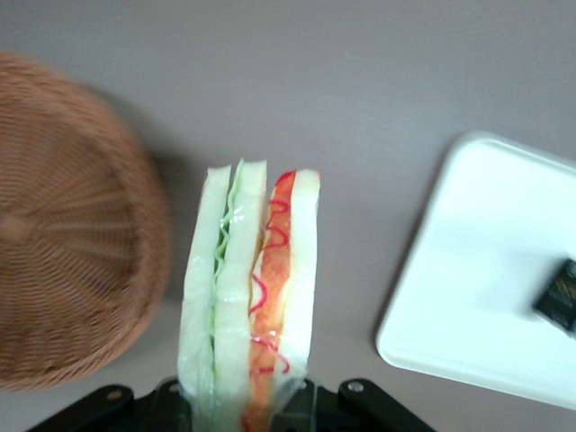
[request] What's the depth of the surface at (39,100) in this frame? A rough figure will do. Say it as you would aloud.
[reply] Eleven inches
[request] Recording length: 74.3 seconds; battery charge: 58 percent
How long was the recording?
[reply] The recording was 74.3 seconds long.
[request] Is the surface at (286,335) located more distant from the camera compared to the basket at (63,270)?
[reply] No
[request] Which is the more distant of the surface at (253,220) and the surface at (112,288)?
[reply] The surface at (112,288)
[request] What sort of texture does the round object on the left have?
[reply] It has a woven, wicker-like texture.
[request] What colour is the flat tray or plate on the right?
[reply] The flat tray or plate on the right is white.
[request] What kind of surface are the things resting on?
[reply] A plain grey surface
